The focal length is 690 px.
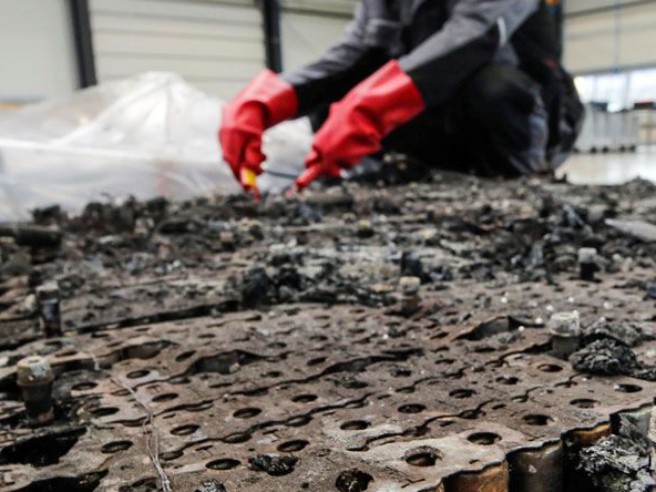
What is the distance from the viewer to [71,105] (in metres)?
4.90

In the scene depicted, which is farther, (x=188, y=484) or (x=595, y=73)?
(x=595, y=73)

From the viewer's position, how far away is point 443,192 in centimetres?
364

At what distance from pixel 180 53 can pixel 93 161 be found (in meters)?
8.85

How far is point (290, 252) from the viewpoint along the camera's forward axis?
211 centimetres

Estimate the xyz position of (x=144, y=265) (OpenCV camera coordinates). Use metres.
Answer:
(-0.52, 0.06, 2.16)

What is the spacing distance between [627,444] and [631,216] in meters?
1.89

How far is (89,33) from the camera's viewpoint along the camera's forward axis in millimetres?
11362

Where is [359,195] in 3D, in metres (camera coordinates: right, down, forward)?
(0.18, -0.26, 3.61)

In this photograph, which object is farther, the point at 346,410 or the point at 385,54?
the point at 385,54

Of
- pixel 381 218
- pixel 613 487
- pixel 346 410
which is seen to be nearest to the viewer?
pixel 613 487

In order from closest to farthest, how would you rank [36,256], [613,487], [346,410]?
[613,487] < [346,410] < [36,256]

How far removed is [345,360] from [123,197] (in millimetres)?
3117

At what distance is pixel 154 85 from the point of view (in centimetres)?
515

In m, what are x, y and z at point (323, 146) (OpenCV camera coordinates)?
(0.00, -0.44, 3.15)

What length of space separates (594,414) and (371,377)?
0.37 metres

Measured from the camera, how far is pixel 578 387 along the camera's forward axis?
930 millimetres

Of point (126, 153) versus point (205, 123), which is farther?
point (205, 123)

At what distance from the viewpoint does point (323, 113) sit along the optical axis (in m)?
5.03

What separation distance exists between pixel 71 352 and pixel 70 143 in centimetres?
310

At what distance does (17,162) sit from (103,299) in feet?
7.98

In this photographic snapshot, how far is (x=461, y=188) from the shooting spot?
3.73 m

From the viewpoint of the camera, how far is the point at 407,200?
3.40 m
